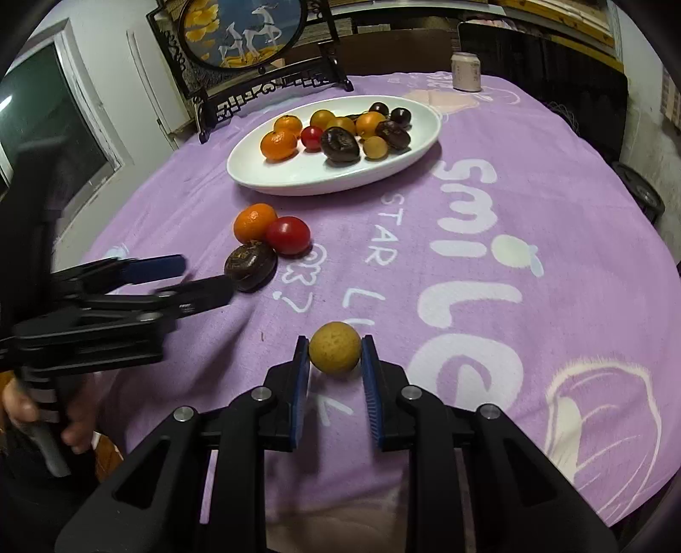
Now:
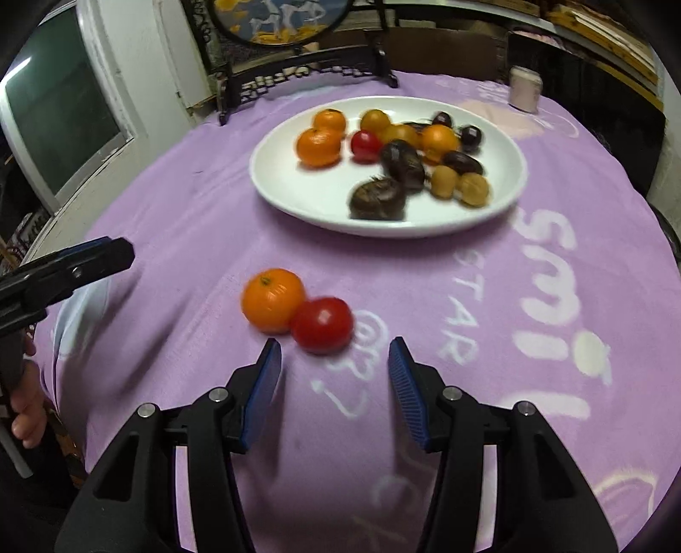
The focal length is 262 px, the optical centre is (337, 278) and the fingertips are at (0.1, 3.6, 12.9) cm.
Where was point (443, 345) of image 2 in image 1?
[369, 255]
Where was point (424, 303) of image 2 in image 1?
[355, 231]
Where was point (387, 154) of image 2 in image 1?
[325, 139]
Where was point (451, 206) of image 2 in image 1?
[379, 163]
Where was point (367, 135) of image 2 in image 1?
[314, 129]
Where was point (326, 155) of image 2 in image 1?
[285, 150]
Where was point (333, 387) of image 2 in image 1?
[288, 294]
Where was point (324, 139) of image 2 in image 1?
[282, 138]
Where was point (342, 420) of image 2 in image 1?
[294, 314]
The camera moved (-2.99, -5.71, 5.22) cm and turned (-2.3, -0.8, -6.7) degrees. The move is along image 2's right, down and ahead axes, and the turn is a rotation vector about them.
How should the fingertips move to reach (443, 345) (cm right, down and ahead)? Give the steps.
Same point in image 1: (369, 255)
Lens distortion: small
Corrected for the turn = (369, 255) rotated by (2.3, 0.8, 6.7) degrees = (376, 248)
Parallax in y = 248 - 345 = -97 px
Pixels from centre = 248 - 278 = -30 px
Depth = (focal length * move down - pixels from centre * move ahead) / parallax = (262 * (-5.71) - (-30) * 5.22) / (-97) = (-1496.02 - (-156.6)) / (-97) = -1339.42 / (-97) = 13.8 cm
Right of the camera ≈ 6.1 cm
Down from the camera ≈ 3.9 cm
From the fingertips = (right, down, depth) - fingertips = (6.1, 3.9, 13.8) - (0.1, 3.6, 12.9) = (6.0, 0.3, 0.9) cm
Between the fingers? no
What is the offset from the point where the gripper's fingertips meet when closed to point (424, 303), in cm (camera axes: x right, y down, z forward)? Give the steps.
Same point in image 1: (355, 231)
Lens distortion: small
Corrected for the turn = (355, 231) rotated by (2.3, 0.8, 6.7) degrees = (365, 223)
Parallax in y = 223 - 303 = -80 px
Pixels from centre = 223 - 278 = -55 px
Depth = (focal length * move down - pixels from centre * move ahead) / parallax = (262 * (-5.71) - (-55) * 5.22) / (-80) = (-1496.02 - (-287.1)) / (-80) = -1208.92 / (-80) = 15.1 cm
Right of the camera ≈ 5.2 cm
Down from the camera ≈ 1.5 cm
From the fingertips = (right, down, depth) - fingertips = (5.2, 1.5, 15.1) - (0.1, 3.6, 12.9) = (5.1, -2.1, 2.2) cm
Between the fingers? no
